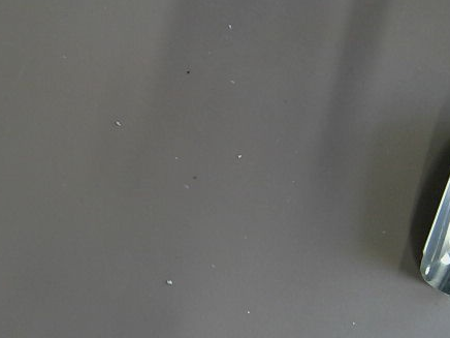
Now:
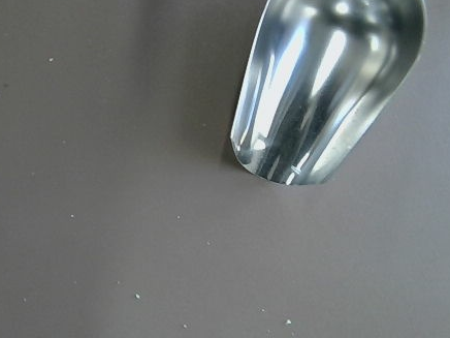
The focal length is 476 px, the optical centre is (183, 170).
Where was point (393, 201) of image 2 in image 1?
out of view
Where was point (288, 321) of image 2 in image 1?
out of view
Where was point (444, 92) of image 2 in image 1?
out of view
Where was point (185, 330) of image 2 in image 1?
out of view
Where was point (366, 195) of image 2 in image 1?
out of view
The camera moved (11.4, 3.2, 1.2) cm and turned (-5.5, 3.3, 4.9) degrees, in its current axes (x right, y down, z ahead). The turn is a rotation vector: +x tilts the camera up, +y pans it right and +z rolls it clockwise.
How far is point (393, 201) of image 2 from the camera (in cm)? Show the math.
Same point in image 1: out of view, so can't triangulate
Depth by eye ≈ 35.4 cm
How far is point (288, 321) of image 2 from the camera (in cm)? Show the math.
Same point in image 1: out of view, so can't triangulate
Depth by eye ≈ 34.9 cm
